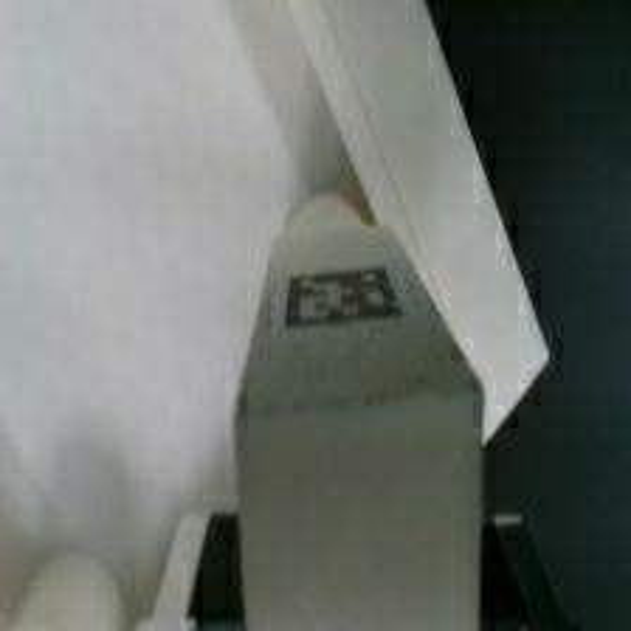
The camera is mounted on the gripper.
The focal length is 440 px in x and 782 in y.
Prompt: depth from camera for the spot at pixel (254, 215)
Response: 14.5 cm.

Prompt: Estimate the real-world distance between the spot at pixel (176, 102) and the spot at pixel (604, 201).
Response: 14.3 cm.

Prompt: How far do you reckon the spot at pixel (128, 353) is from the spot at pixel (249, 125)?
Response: 6.0 cm.

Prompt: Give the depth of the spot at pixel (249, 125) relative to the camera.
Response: 14.1 cm.

